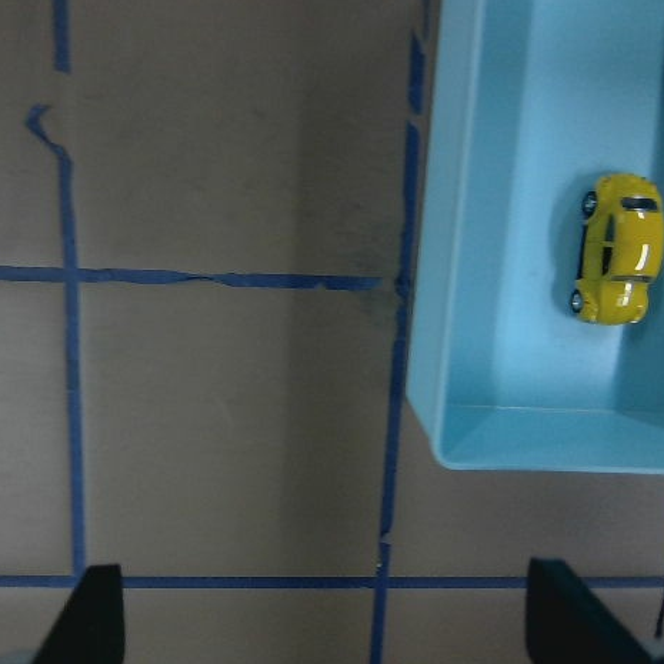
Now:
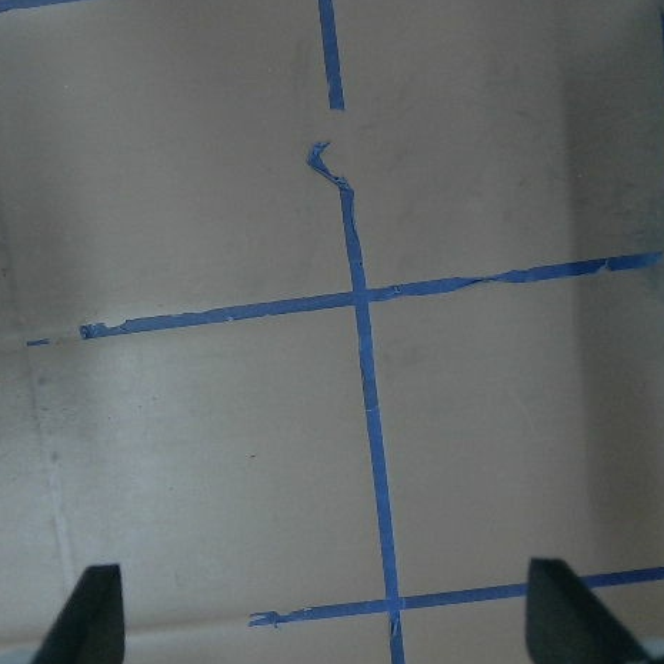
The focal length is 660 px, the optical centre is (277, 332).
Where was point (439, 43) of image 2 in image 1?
[178, 21]
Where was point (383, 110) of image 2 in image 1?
[112, 83]
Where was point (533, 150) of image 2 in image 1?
[264, 153]
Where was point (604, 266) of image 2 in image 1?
[321, 283]
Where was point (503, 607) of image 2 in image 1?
[184, 596]
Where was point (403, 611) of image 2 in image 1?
hidden
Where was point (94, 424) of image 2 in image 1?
out of view
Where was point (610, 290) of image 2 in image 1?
[324, 307]
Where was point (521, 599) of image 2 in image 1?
[204, 591]
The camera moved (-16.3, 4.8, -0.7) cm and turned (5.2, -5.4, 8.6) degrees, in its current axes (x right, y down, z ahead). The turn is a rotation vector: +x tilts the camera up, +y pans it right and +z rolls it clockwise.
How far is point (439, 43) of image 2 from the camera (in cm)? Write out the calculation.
In image 1: (178, 21)
Lens distortion: small
Without the rotation = (178, 21) rotated by (-5.2, 5.4, -8.6) degrees = (204, 107)
Parallax in x = 204 - 439 = -235 px
Pixels from centre = 204 - 277 = -73 px
Depth = (focal length * move right - pixels from centre * move ahead) / parallax = (660 * (-16.3) - (-73) * (-0.7)) / (-235) = (-10758 - 51.1) / (-235) = -10809.1 / (-235) = 46.0 cm
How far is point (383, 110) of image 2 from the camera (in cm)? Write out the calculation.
In image 1: (112, 83)
Lens distortion: small
Without the rotation = (112, 83) rotated by (-5.2, 5.4, -8.6) degrees = (151, 175)
Parallax in x = 151 - 383 = -232 px
Pixels from centre = 151 - 277 = -126 px
Depth = (focal length * move right - pixels from centre * move ahead) / parallax = (660 * (-16.3) - (-126) * (-0.7)) / (-232) = (-10758 - 88.2) / (-232) = -10846.2 / (-232) = 46.8 cm
